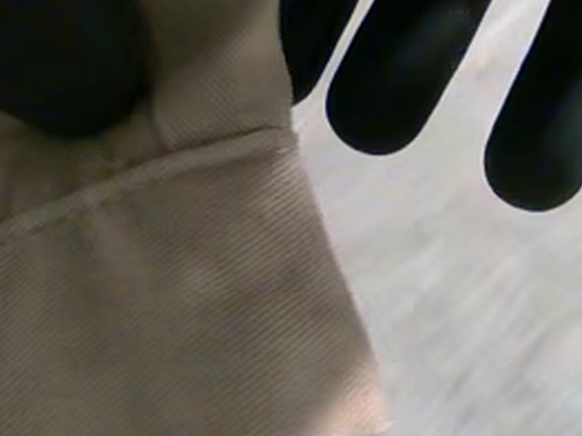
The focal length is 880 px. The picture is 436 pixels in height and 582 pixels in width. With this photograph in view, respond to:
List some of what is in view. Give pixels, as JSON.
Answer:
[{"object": "thick stitched band", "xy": [9, 388]}]

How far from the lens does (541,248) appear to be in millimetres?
693

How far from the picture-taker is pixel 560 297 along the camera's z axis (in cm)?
67.9

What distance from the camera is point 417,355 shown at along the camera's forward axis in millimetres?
650

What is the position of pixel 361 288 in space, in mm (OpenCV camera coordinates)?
(53, 53, 669)

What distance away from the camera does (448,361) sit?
0.65 meters

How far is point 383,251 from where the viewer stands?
67.6 cm

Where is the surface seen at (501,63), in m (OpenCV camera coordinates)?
(0.181, -0.134, 0.754)

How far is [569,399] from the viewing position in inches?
25.63

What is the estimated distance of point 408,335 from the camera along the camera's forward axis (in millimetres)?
655

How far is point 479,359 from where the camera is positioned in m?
0.65
